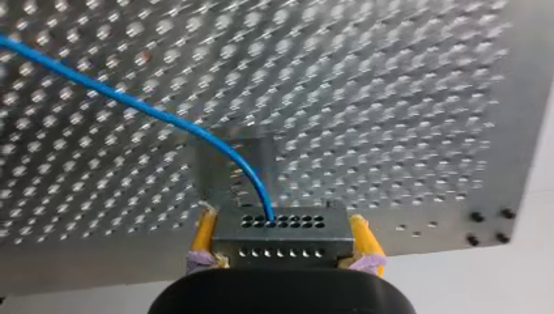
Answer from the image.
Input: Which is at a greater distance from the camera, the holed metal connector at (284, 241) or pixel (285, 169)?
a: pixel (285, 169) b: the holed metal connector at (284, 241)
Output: a
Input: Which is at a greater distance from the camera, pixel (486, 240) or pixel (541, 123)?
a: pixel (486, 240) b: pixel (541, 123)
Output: a
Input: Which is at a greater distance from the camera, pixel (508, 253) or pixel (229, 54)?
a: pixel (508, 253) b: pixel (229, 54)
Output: a
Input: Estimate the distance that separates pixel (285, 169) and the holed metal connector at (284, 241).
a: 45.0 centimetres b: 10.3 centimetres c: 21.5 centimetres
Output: c
